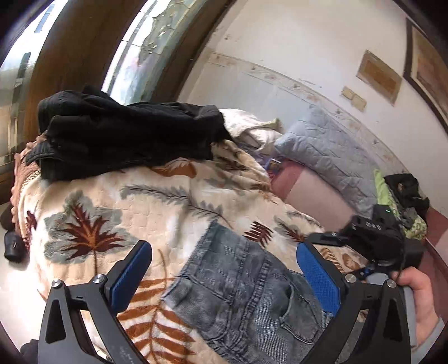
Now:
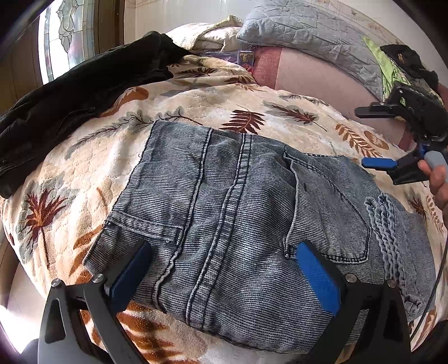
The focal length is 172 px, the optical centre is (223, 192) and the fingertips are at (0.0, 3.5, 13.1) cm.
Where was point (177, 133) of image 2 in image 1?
[228, 237]
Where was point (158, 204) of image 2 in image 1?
[216, 281]
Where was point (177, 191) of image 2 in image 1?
[227, 277]
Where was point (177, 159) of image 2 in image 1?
[227, 256]
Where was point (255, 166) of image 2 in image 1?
[270, 277]
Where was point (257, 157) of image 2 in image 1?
[271, 272]
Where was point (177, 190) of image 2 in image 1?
[228, 276]
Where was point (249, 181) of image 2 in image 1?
[266, 286]
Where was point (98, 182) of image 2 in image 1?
[158, 244]
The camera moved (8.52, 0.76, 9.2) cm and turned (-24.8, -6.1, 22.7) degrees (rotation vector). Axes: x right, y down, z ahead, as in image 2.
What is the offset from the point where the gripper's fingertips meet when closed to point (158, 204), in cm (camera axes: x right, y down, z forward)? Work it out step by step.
In image 1: (216, 281)
Lens distortion: too large to triangulate
Estimated depth ≈ 11.7 cm
Right of the camera ≈ -4.7 cm
Down from the camera ≈ 0.9 cm
Offset = (right, down, depth) - fingertips = (-4.7, 0.9, 11.7) - (0.0, 3.5, 13.1) = (-4.7, -2.6, -1.4) cm
Between the fingers? no
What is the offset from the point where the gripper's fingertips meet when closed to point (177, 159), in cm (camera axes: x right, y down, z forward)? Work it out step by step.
In image 1: (227, 256)
Lens distortion: small
Corrected for the turn = (227, 256) rotated by (24.8, 6.1, -22.7) degrees = (254, 171)
Disparity in x = 254 - 177 = 77 px
Pixels from centre = 254 - 223 = 31 px
Depth = (focal length · move right - pixels from centre · move ahead) / disparity = (172 · 8.52 - 31 · 9.2) / 77 = (1465.44 - 285.2) / 77 = 1180.24 / 77 = 15.3 cm
Right of the camera ≈ -4.2 cm
Down from the camera ≈ -3.1 cm
Offset = (right, down, depth) - fingertips = (-4.2, -3.1, 15.3) - (0.0, 3.5, 13.1) = (-4.2, -6.6, 2.2) cm
Between the fingers? no
